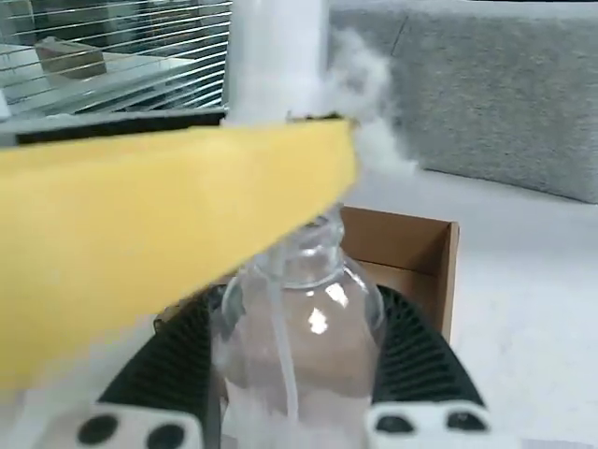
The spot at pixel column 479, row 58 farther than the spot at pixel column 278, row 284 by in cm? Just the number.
30.6
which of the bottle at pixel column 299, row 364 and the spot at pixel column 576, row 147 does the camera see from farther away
spot at pixel column 576, row 147
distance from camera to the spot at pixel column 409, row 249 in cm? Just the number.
35.0
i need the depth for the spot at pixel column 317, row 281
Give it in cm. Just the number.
9.8
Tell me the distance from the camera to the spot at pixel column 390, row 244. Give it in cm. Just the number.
35.3
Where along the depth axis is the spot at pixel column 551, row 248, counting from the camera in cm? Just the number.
39.5
